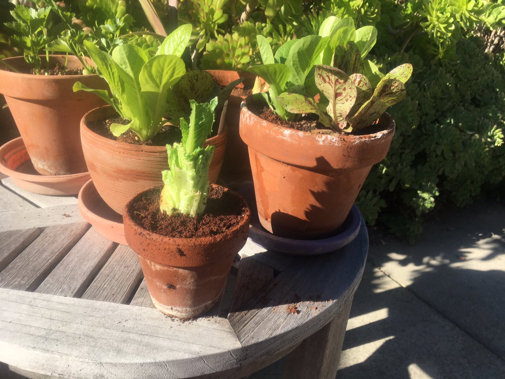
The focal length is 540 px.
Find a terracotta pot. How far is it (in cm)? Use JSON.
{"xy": [308, 174], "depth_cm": 68.9}
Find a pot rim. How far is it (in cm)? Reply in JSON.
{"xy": [330, 136], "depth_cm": 64.8}
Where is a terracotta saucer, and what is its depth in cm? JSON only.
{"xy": [300, 244], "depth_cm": 72.4}
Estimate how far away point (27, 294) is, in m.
0.66
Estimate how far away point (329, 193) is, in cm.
70.5
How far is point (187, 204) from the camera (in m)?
0.62
